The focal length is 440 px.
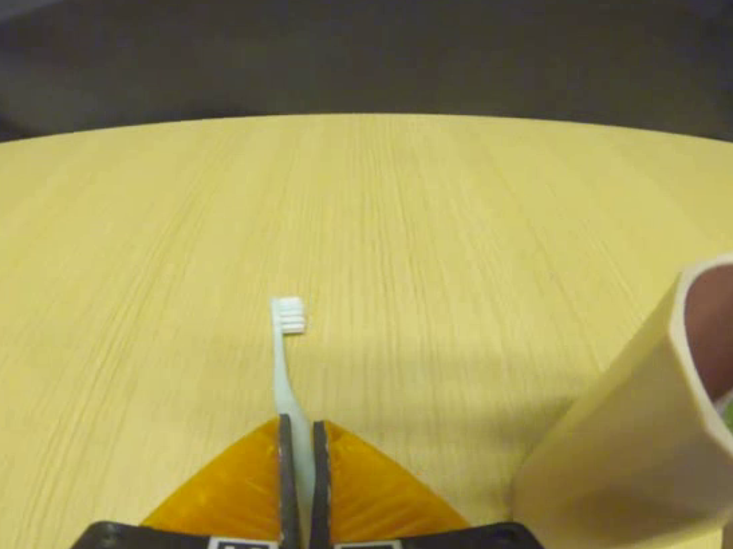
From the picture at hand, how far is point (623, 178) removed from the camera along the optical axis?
1.031 feet

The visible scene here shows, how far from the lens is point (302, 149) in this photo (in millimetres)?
333

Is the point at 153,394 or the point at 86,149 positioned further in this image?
the point at 86,149

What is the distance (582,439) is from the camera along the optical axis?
10.0 cm

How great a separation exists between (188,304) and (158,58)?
30.7 centimetres

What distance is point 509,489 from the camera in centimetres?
14.0

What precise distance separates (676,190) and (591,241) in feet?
0.526

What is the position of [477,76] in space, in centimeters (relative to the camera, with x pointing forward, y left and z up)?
(36.9, -11.5, 21.5)

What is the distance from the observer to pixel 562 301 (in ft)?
0.695

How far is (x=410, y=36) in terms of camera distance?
0.335 meters

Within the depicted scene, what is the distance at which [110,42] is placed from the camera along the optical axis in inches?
12.34

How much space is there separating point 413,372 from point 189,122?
36.8cm

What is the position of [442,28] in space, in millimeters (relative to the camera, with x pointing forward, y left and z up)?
(329, -78, 252)

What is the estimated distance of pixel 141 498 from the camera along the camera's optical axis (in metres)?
0.129

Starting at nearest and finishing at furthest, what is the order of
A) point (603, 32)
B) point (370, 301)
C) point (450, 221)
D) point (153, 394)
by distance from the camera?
1. point (153, 394)
2. point (370, 301)
3. point (450, 221)
4. point (603, 32)

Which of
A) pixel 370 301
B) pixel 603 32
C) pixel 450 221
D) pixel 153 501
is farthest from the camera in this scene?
pixel 603 32

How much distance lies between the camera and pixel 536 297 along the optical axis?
21.3 cm

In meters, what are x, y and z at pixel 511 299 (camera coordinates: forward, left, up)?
(0.212, -0.075, -0.015)

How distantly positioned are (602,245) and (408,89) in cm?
25.2

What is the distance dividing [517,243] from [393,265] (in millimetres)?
79

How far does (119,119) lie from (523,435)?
0.487 meters

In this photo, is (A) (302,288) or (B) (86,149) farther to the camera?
(B) (86,149)
